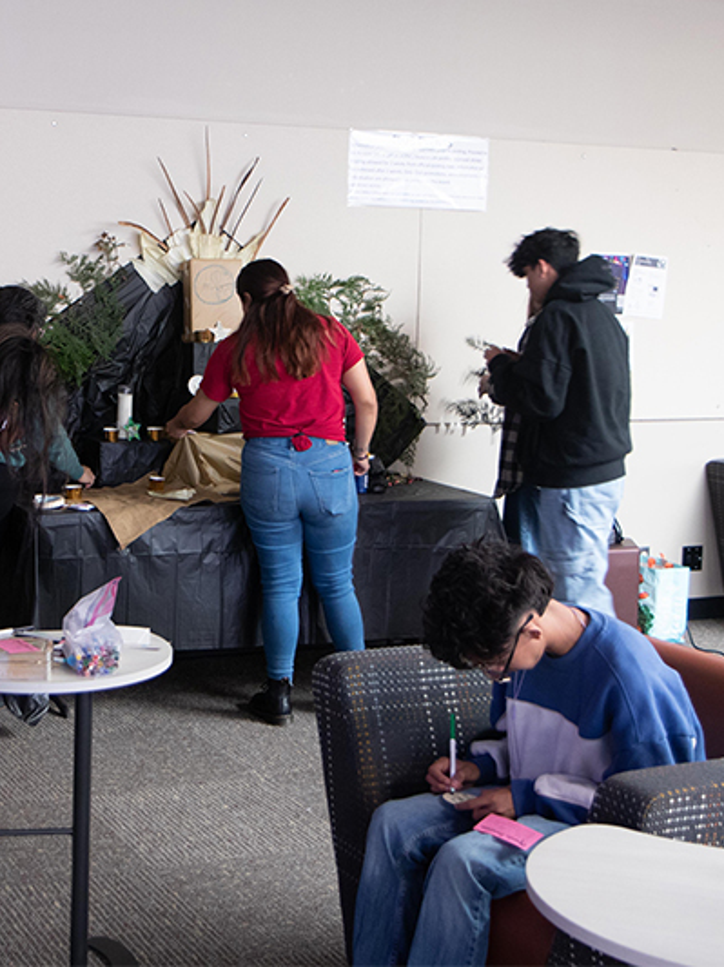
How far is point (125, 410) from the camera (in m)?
4.125
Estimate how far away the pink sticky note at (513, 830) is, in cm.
173.8
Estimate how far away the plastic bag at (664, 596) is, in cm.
460.9
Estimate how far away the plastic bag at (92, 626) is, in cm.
197.8
